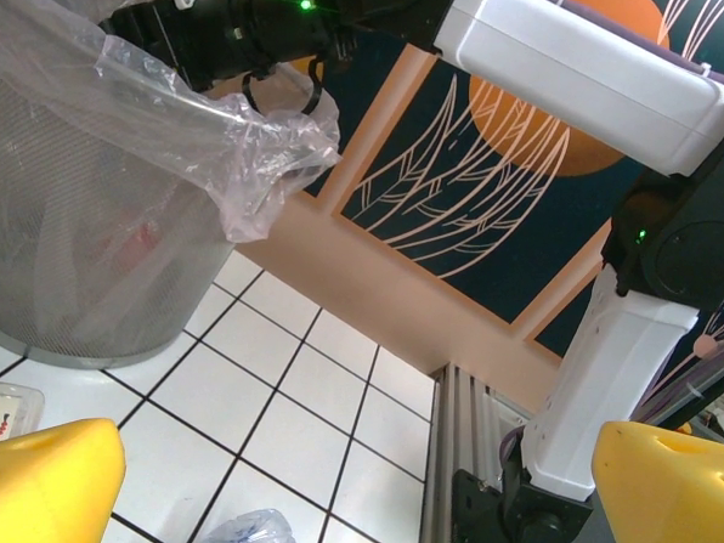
**Tell me the distance from the viewpoint to the surface at <79, 209>. In centimeters, please.**
Around 32.6 centimeters.

**Tell me the distance from the viewpoint to the surface at <194, 147>. In centimeters, please.**
Around 29.0 centimeters.

**Tell me the distance from the viewpoint to the surface at <380, 414>. In centimeters, please.**
Around 59.4 centimeters.

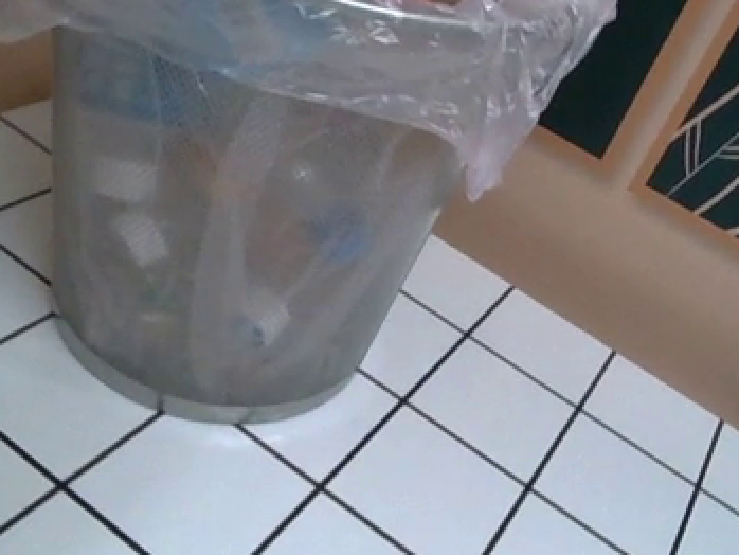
**Tell me the distance from the viewpoint to the surface at <318, 198>. In centimeters, please.**
Around 39.8 centimeters.

**Tell me the distance from the viewpoint to the surface at <85, 435>. In centimeters, please.**
Around 47.1 centimeters.

**Tell me the distance from the viewpoint to the surface at <564, 87>. In centimeters, please.**
Around 69.2 centimeters.

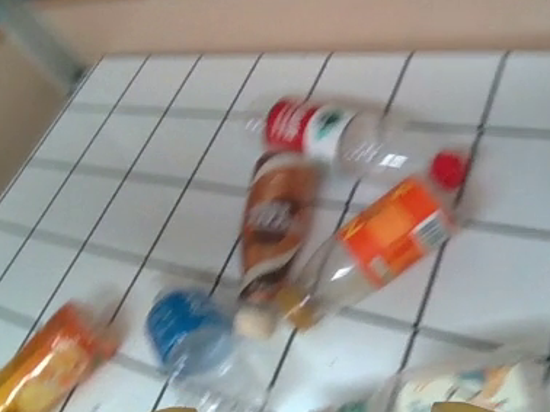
**Tell me the distance from the viewpoint to the surface at <89, 395>. In centimeters, please.**
Around 53.8 centimeters.

**Tell me the distance from the viewpoint to the surface at <201, 300>. In centimeters, please.**
Around 48.1 centimeters.

**Tell me the distance from the viewpoint to the surface at <42, 409>. In centimeters, please.**
Around 52.0 centimeters.

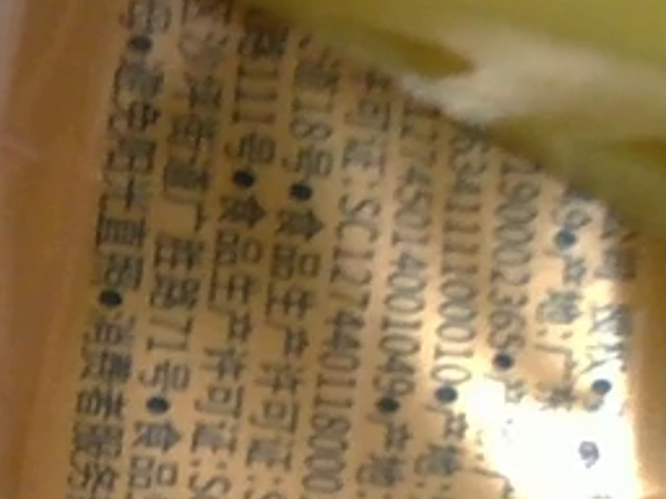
**Tell me the distance from the viewpoint to the surface at <547, 250>. In centimeters, please.**
Around 6.4 centimeters.

**Tell me the distance from the viewpoint to the surface at <146, 440>. In centimeters, please.**
Around 6.1 centimeters.

**Tell me the distance from the viewpoint to the surface at <597, 300>. In centimeters, please.**
Around 6.5 centimeters.

